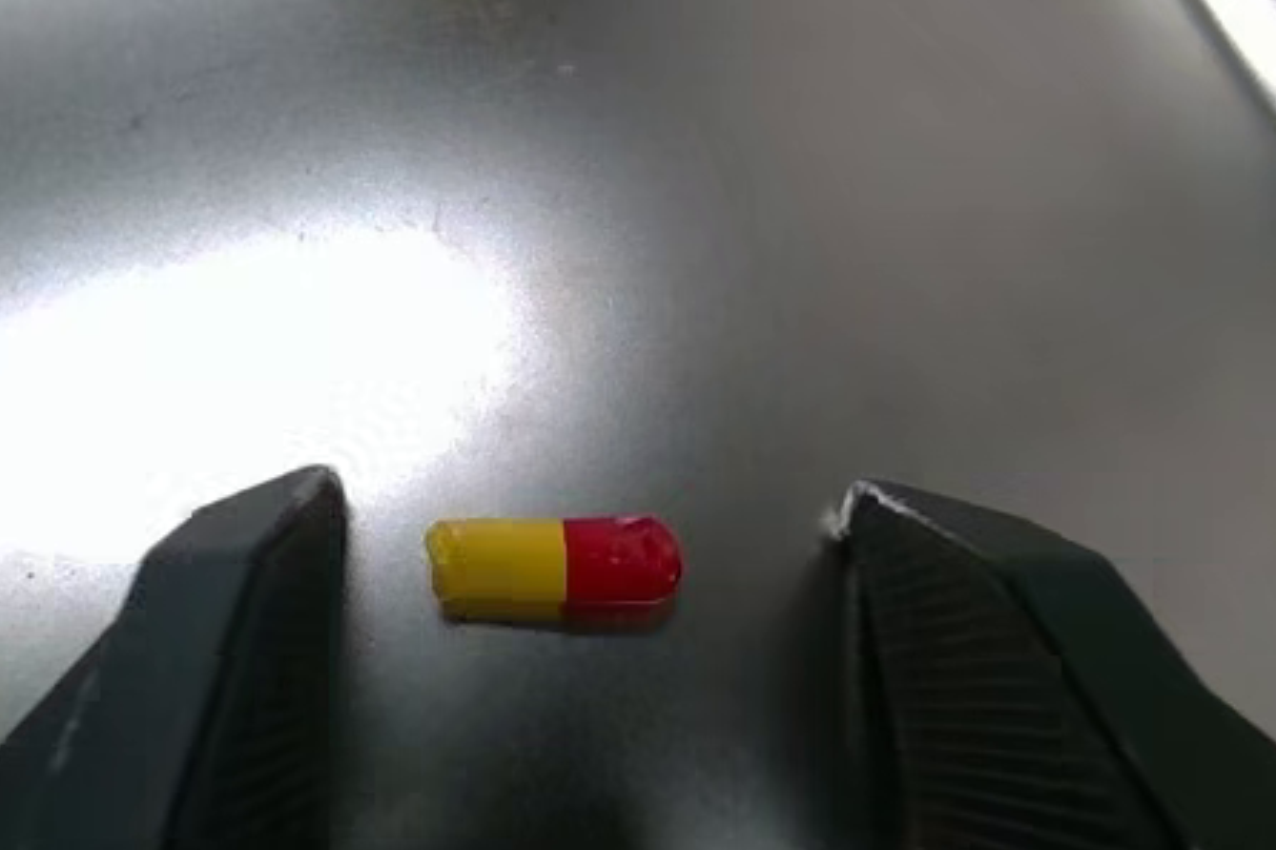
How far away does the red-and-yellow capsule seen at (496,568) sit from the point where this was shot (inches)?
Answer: ~4 inches
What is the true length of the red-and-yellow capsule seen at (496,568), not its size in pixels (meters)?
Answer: ~0.02 meters
